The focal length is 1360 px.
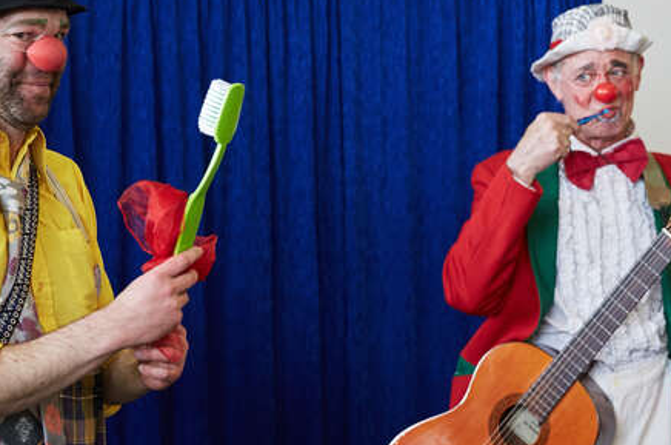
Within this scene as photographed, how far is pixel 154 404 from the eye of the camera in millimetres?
3118

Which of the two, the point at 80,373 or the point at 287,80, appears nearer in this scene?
the point at 80,373

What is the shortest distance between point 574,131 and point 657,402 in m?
0.57

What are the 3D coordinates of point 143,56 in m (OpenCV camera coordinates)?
(-0.43, -0.37, 3.13)

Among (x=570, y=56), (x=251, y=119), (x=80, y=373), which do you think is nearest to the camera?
(x=80, y=373)

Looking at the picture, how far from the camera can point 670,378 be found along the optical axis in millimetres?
2701

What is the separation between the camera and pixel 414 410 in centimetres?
338

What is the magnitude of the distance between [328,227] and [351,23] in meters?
0.50

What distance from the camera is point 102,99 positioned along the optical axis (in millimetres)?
3090

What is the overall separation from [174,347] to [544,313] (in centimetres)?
86

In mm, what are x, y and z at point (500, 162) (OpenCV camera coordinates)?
(341, -124, 2809)

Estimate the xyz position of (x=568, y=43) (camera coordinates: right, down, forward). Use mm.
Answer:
(459, -351, 2687)

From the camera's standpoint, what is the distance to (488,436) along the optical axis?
2632mm

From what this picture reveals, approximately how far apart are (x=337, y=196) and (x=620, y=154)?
0.83 meters

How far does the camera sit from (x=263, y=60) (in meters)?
3.26

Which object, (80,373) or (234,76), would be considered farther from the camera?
(234,76)

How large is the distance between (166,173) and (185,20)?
354 mm

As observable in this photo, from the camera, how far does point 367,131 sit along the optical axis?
3348 mm

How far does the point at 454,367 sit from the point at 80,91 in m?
1.14

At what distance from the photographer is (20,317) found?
207 cm

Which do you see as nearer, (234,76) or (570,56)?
(570,56)

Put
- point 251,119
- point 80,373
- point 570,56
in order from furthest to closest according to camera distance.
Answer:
1. point 251,119
2. point 570,56
3. point 80,373

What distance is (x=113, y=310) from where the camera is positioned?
1998 millimetres
